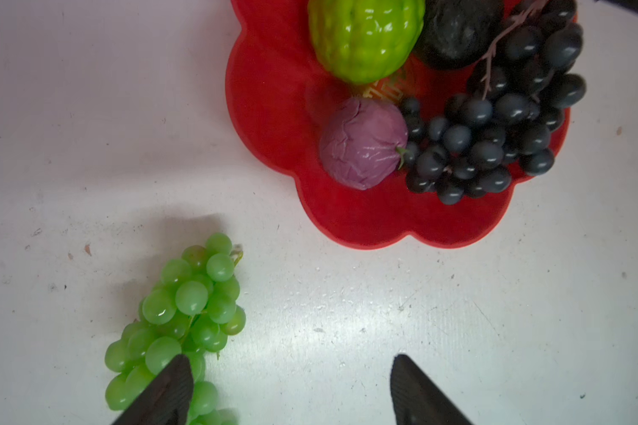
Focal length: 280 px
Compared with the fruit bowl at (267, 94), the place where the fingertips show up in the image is lower.
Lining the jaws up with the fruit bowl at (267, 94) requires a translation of 1.4 centimeters left and 6.7 centimeters up.
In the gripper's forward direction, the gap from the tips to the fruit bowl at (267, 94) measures 15.0 centimeters.
